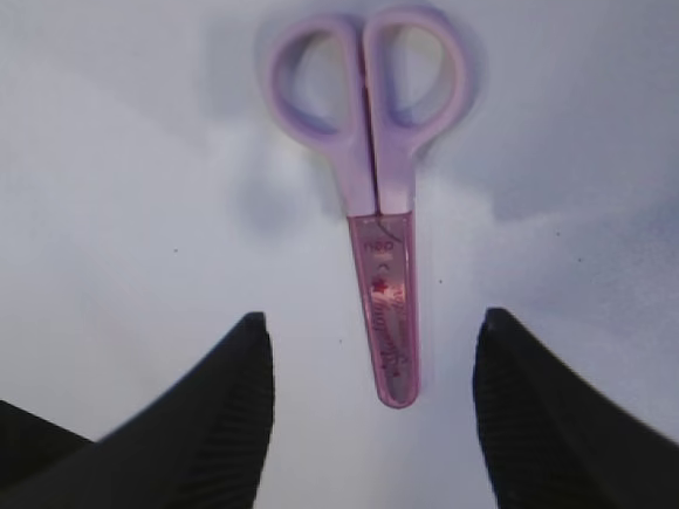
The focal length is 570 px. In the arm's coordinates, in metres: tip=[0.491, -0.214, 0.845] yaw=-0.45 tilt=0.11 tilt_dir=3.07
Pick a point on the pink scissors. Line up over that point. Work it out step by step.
Pink scissors: at (371, 193)
Spot straight below the gripper: (384, 225)
Offset right in the picture ≈ -0.003 m
Offset up in the picture ≈ 0.009 m
Picture right, in the arm's axes = (cos(yaw), sin(yaw)) = (cos(-0.45), sin(-0.45)) = (0.900, -0.435)
Picture up, in the arm's axes = (-sin(yaw), cos(yaw)) = (0.435, 0.900)
Move = offset right * picture right + offset up * picture up = -0.003 * (0.900, -0.435) + 0.009 * (0.435, 0.900) = (0.001, 0.009) m
New position = tip + move = (0.491, -0.214) + (0.001, 0.009) = (0.492, -0.205) m
Distance to move = sqrt(0.001^2 + 0.009^2) = 0.009 m
Lined up before moving (within 0.02 m)? 0.009 < 0.02, so yes
